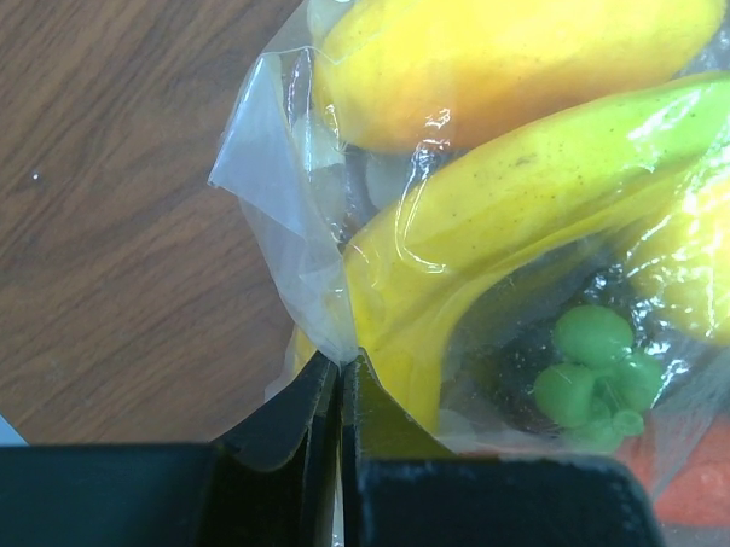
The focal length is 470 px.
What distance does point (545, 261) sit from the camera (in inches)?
7.10

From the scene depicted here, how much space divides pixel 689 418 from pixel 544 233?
10.2 cm

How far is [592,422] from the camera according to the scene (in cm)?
19.3

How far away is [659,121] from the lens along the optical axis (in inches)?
6.28

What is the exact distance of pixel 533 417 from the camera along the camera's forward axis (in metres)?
0.20

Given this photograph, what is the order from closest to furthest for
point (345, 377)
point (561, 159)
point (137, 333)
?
1. point (345, 377)
2. point (561, 159)
3. point (137, 333)

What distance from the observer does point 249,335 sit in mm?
217

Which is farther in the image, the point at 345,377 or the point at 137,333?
the point at 137,333

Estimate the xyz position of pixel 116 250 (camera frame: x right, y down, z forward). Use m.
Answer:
(-0.111, -0.010, 0.211)

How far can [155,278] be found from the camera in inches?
8.39

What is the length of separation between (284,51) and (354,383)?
0.438 ft

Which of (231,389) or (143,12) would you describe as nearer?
(143,12)

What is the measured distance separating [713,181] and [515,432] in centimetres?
12.4

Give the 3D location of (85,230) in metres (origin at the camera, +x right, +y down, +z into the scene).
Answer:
(-0.124, -0.019, 0.209)

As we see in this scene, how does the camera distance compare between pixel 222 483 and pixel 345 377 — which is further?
pixel 345 377

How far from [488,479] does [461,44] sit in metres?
0.17

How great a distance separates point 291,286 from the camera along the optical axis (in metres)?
0.20

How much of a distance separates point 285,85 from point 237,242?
0.07 m

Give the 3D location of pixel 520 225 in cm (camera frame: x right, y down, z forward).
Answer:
(5.6, -1.7, 16.9)

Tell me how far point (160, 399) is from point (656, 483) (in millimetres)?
228

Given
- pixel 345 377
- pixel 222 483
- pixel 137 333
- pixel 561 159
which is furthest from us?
pixel 137 333

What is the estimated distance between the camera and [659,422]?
0.630 ft

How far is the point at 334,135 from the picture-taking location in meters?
0.19
